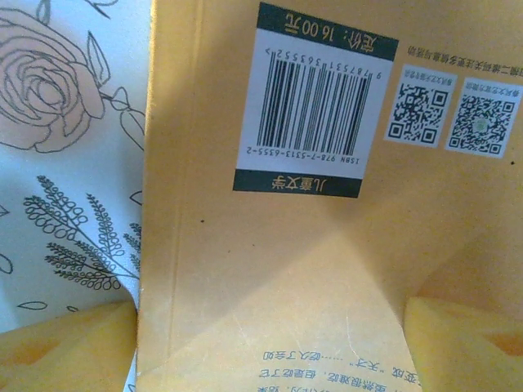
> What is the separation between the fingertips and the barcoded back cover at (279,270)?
Around 16 millimeters
